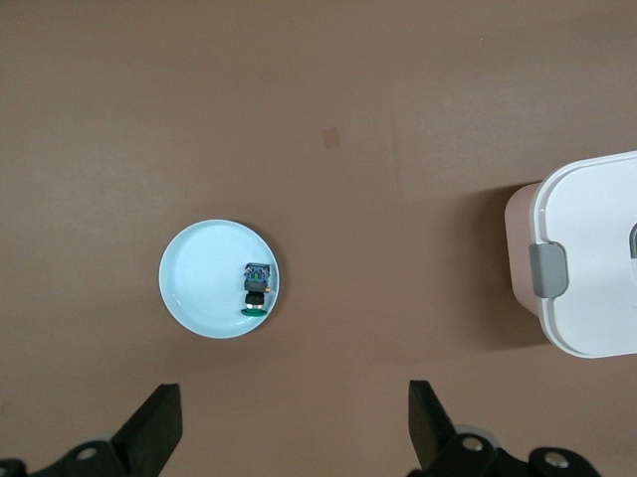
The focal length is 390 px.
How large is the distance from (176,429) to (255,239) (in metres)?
0.460

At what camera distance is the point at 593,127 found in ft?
1.890

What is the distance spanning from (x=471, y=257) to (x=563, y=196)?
0.604 ft

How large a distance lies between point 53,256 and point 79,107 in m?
0.236

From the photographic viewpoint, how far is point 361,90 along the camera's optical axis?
0.575 metres

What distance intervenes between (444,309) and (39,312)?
0.648 m

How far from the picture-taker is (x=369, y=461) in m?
0.634

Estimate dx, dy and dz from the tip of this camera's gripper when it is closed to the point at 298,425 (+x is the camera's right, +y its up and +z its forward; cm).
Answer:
(-2.8, -23.8, 46.5)

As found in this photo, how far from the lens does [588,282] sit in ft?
1.467

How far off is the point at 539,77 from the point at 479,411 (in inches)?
20.89

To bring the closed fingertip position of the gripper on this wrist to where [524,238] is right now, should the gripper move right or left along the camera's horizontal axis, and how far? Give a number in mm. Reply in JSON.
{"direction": "right", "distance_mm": 270}

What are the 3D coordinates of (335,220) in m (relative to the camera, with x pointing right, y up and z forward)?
(0.022, 0.035, 0.595)

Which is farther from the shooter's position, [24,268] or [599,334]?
[24,268]

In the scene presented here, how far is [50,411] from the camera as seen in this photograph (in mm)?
632

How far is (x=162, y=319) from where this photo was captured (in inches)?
24.18

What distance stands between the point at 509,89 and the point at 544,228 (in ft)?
0.817

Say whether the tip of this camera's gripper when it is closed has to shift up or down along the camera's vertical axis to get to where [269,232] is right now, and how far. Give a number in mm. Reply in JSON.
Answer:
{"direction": "up", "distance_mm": 79}

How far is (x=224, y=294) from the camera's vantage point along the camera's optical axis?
0.608 meters

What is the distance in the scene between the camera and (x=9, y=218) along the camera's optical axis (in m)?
0.601

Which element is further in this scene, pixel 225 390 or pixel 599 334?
pixel 225 390

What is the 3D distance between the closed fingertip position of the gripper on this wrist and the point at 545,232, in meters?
0.395

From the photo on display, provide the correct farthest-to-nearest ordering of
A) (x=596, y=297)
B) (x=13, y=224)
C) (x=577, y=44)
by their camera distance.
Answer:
(x=13, y=224), (x=577, y=44), (x=596, y=297)

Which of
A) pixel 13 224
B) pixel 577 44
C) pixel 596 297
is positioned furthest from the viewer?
pixel 13 224

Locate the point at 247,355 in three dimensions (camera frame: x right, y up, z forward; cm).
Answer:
(-11.9, -18.1, 61.9)

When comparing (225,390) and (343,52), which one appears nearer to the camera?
(343,52)

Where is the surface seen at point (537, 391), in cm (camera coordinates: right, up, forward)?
(35.0, -24.0, 61.9)

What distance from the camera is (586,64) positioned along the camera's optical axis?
1.860 feet
